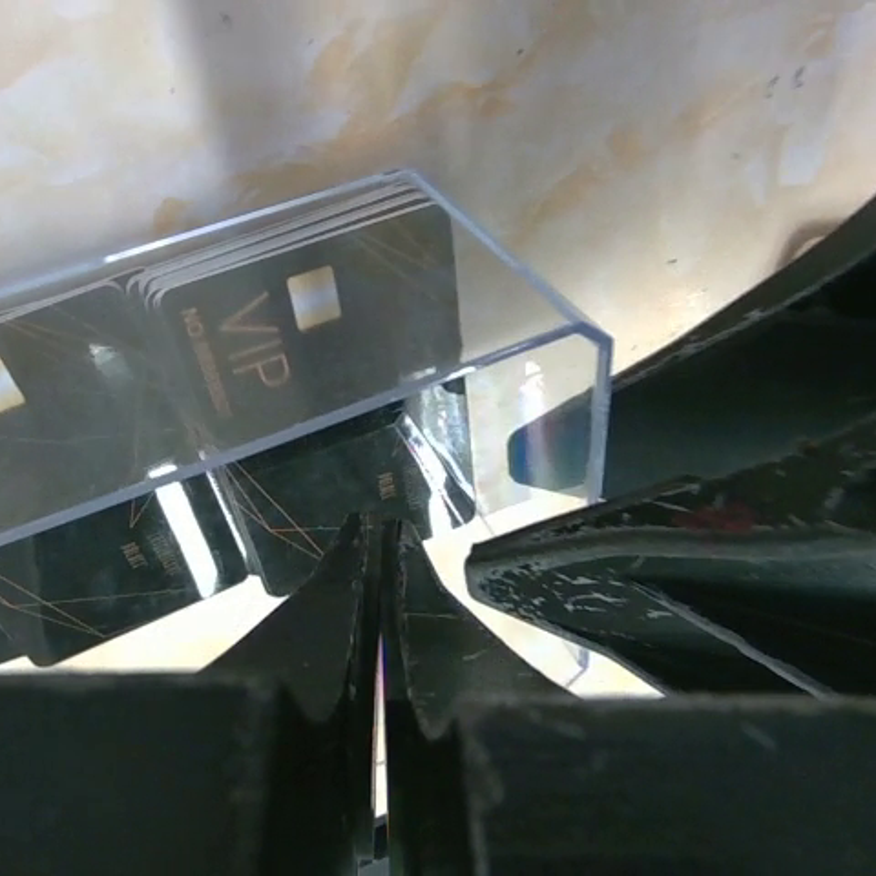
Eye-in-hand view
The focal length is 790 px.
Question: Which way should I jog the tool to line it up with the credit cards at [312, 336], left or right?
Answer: left

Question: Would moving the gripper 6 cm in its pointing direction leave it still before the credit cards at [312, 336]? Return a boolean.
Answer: False

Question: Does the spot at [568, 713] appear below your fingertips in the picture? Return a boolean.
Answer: True

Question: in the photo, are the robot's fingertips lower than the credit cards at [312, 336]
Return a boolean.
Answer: True

